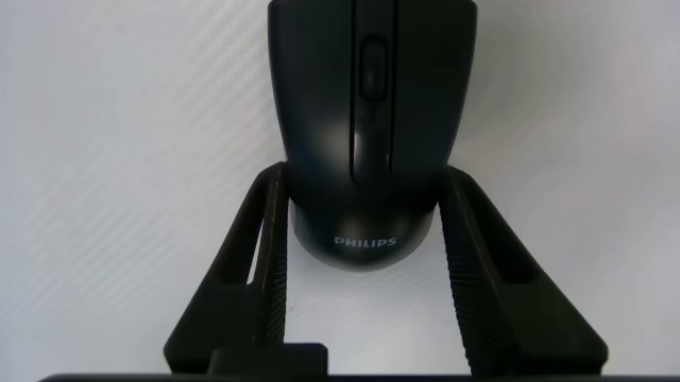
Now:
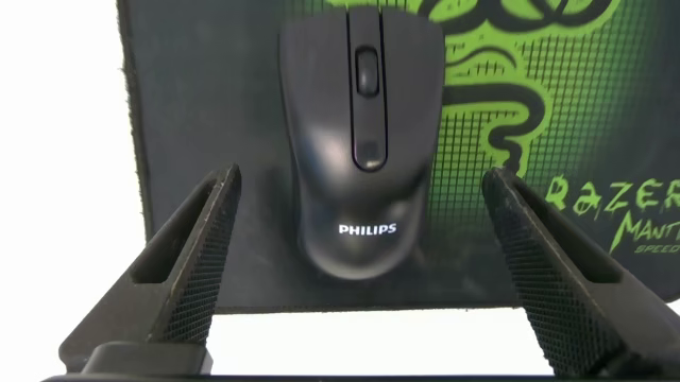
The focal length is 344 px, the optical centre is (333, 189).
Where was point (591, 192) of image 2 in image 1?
out of view
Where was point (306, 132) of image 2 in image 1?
moved
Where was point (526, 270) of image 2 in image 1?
on the gripper
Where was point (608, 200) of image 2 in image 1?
out of view
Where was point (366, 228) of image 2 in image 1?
moved
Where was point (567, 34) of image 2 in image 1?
out of view
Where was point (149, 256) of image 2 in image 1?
on the gripper
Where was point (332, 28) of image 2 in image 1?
moved
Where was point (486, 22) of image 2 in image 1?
out of view
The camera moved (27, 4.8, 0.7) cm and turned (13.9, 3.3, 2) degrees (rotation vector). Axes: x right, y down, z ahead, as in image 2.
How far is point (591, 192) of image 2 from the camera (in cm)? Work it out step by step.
In image 1: out of view, so can't triangulate
Depth ≈ 16.1 cm
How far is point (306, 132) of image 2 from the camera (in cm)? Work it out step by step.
In image 1: it moved, so can't triangulate
Depth ≈ 11.2 cm
